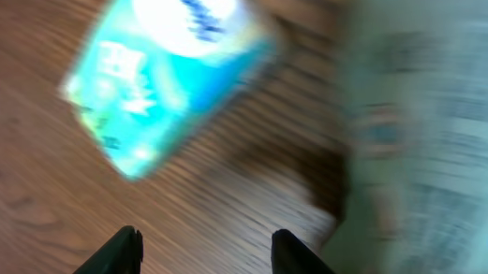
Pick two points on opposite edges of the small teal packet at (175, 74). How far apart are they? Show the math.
Actual span ≈ 4.9 cm
Edges: (111, 2), (210, 113)
Apparent span = √((210 − 111)² + (113 − 2)²) = 149 px
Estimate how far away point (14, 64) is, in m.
0.18
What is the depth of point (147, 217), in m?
0.15
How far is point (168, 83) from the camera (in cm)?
9.4
